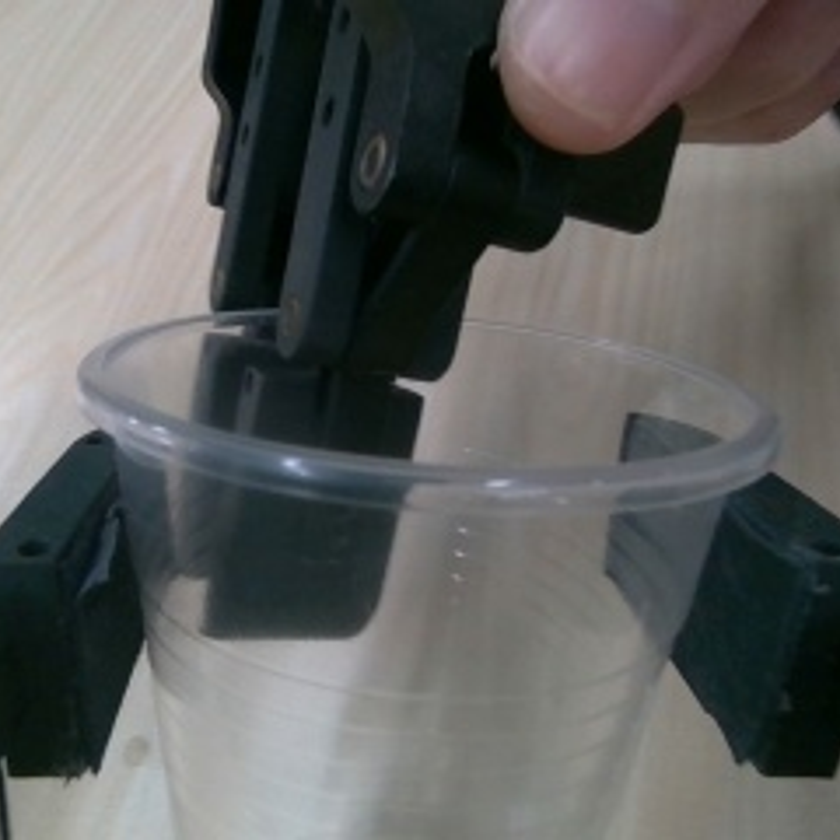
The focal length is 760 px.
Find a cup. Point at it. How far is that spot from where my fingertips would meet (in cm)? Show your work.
Where the fingertips would meet: pixel (384, 464), depth ≈ 11.2 cm
Cup: pixel (421, 547), depth ≈ 6.2 cm
Forward = object depth - fingertip depth = 6.2 - 11.2 = -5.0 cm
Right of the fingertips ≈ -0.2 cm
Down from the fingertips ≈ 0.4 cm
Total distance = √(forward² + right² + down²) = √((-5.0)² + (-0.2)² + 0.4²) = 5.0 cm
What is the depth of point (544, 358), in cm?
11.9
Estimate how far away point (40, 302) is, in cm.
26.9
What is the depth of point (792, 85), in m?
0.113
